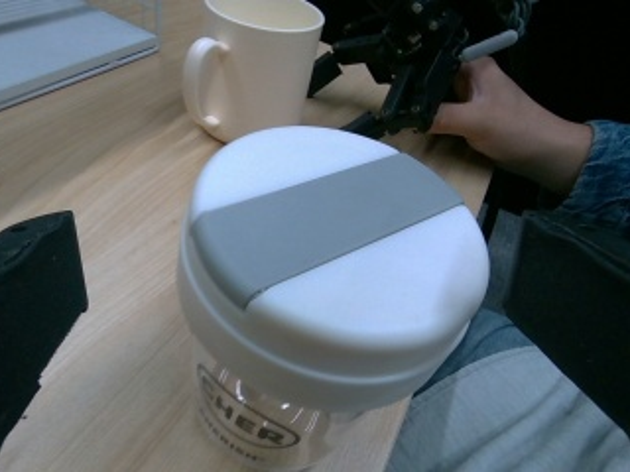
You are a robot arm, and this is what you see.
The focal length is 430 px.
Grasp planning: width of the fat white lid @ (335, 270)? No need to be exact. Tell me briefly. About 71 mm across.
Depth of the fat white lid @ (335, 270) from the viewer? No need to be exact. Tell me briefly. I'd estimate 97 mm.
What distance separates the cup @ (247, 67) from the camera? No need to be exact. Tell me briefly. Around 271 mm.
